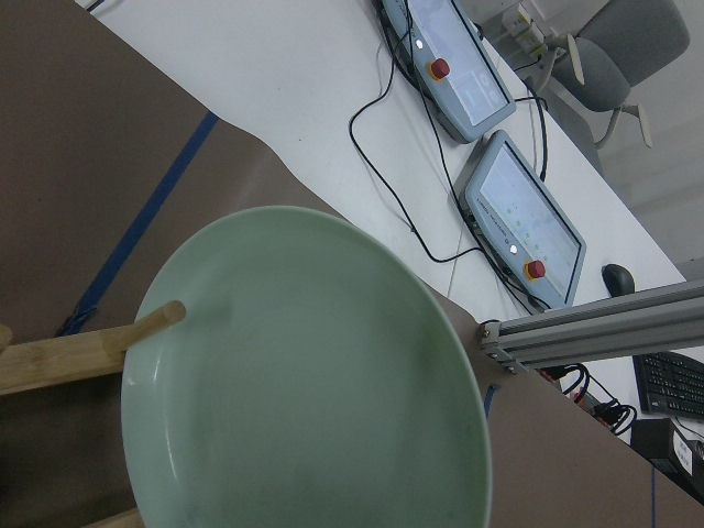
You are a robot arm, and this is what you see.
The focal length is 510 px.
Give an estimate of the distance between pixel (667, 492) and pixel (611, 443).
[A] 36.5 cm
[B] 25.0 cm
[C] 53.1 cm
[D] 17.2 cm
[D] 17.2 cm
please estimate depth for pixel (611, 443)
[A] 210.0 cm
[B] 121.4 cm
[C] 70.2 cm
[C] 70.2 cm
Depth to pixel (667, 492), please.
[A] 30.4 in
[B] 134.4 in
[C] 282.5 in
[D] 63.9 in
[A] 30.4 in
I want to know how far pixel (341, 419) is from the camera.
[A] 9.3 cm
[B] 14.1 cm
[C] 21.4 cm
[C] 21.4 cm
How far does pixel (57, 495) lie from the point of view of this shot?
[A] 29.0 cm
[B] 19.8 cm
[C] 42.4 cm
[A] 29.0 cm
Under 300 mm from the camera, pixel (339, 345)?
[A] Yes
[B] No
[A] Yes
